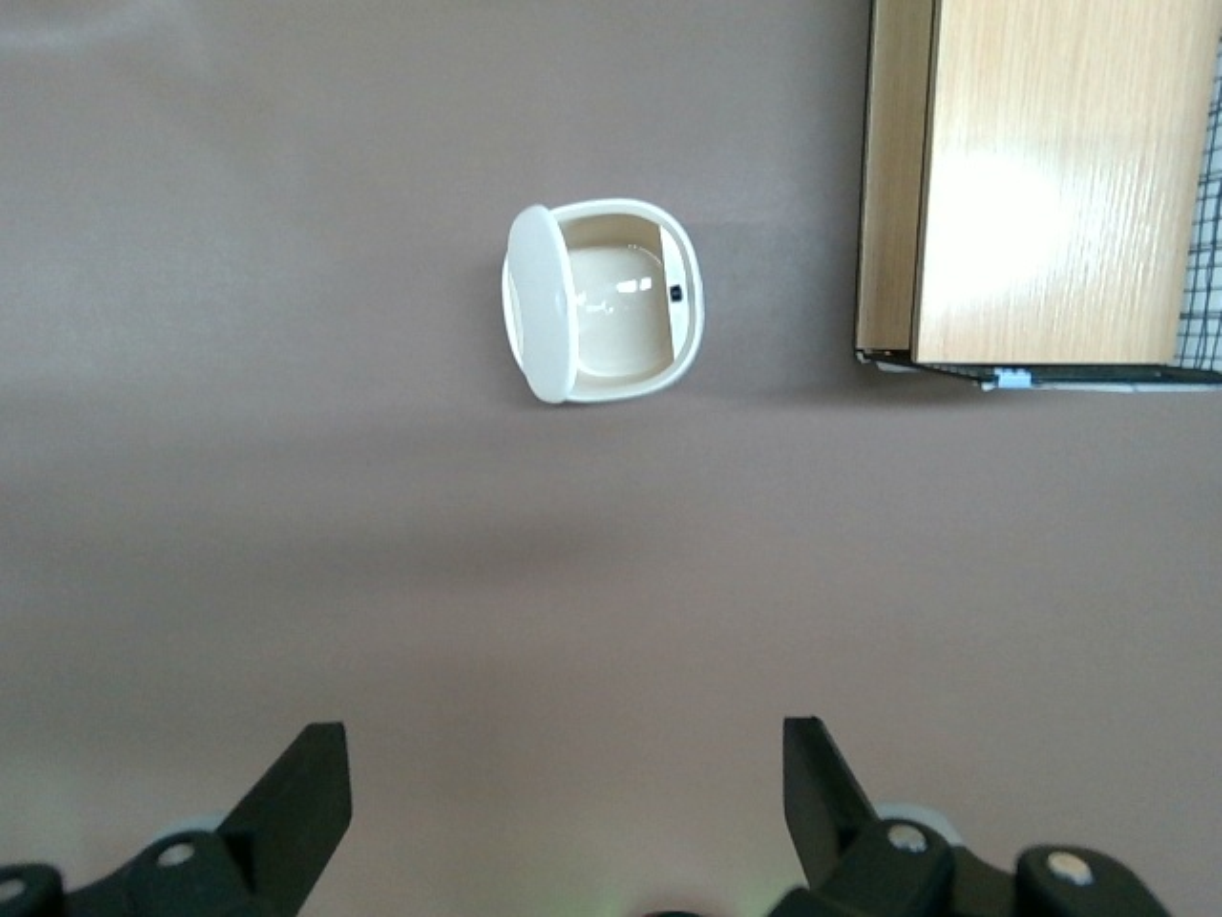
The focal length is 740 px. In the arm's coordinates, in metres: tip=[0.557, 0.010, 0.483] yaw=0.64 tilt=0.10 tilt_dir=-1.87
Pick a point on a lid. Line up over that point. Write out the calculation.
Lid: at (539, 302)
Going straight down, the gripper lands at: (655, 416)
Gap right in the image: about -0.064 m
Gap up in the image: about 0.093 m
Image right, in the arm's axes = (cos(yaw), sin(yaw)) = (cos(0.64), sin(0.64)) = (0.802, 0.597)
Image up, in the arm's axes = (-sin(yaw), cos(yaw)) = (-0.597, 0.802)
Move = gap right * image right + gap up * image up = -0.064 * (0.802, 0.597) + 0.093 * (-0.597, 0.802) = (-0.107, 0.036) m
Target = tip + move = (0.557, 0.010) + (-0.107, 0.036) = (0.450, 0.046) m
Length of the move = sqrt((-0.107)^2 + 0.036^2) = 0.113 m
Lined up to begin with (within 0.02 m)? 0.113 >= 0.02, so no
